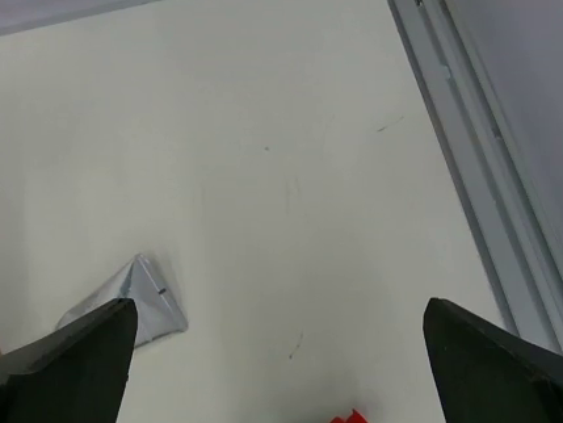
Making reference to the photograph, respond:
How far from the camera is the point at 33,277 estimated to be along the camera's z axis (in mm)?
464

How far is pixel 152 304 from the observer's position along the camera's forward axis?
1.395 feet

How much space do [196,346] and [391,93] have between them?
11.95 inches

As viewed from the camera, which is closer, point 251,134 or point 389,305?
point 389,305

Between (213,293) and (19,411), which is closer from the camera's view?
(19,411)

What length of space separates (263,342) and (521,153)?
303mm

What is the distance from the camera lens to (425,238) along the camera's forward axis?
1.482 feet

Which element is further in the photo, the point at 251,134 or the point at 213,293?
the point at 251,134

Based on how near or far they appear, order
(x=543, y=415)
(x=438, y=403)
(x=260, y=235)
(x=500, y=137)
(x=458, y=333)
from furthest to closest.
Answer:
1. (x=500, y=137)
2. (x=260, y=235)
3. (x=438, y=403)
4. (x=458, y=333)
5. (x=543, y=415)

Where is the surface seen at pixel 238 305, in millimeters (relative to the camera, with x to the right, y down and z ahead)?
(-37, 81, 440)

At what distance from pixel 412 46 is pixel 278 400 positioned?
1.245ft

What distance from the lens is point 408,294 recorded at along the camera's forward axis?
433 millimetres

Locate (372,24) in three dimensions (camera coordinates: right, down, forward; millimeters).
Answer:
(95, -195, 549)

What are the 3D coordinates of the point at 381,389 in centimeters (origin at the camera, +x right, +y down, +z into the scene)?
(8.0, 14.3, 40.4)

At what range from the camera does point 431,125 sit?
49.5 centimetres

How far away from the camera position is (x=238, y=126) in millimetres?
511

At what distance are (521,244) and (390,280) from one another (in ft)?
0.419

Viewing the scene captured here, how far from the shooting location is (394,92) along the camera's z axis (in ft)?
1.685

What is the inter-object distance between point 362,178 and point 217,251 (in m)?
0.150

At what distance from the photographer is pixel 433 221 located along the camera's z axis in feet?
1.500

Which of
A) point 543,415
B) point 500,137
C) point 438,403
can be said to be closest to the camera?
point 543,415

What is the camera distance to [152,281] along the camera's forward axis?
43.1 cm

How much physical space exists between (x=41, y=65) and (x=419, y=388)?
499mm
